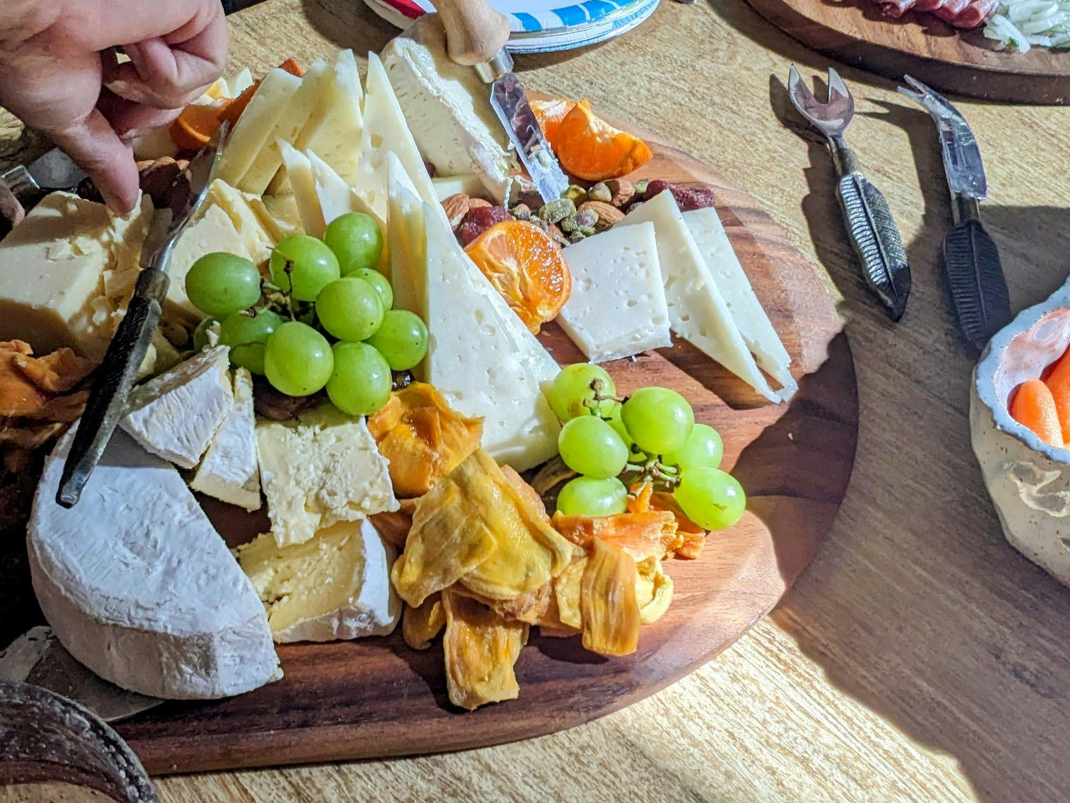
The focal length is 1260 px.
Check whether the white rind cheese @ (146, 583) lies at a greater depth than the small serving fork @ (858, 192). Nope.
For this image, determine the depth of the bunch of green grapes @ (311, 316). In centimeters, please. 44 cm.
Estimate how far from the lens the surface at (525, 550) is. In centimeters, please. 38 cm.
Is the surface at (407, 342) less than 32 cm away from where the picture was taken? Nope.
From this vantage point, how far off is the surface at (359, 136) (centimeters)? 51 cm.
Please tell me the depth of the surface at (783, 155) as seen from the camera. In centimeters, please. 61 cm.
